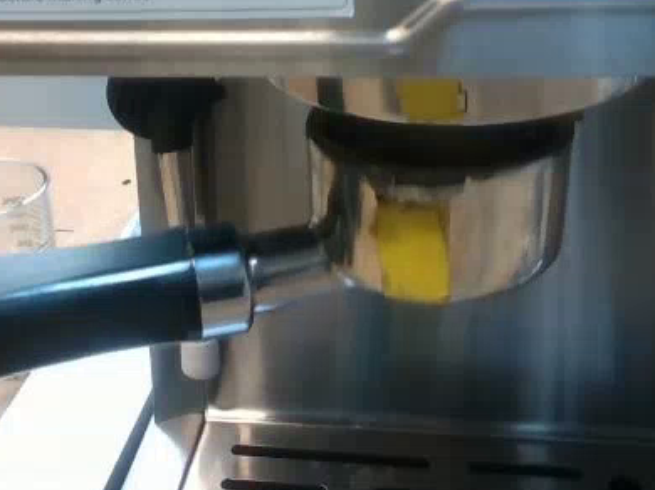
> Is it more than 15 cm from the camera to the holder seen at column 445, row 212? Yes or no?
Yes
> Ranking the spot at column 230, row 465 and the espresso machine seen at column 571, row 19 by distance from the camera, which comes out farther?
The spot at column 230, row 465 sits farther back.
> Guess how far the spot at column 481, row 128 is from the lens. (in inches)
That's 8.3 in.
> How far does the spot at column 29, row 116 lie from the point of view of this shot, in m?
The depth is 1.016 m.
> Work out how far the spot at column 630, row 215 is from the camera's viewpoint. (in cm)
Its depth is about 30.6 cm.
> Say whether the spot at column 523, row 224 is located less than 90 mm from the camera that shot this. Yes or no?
No
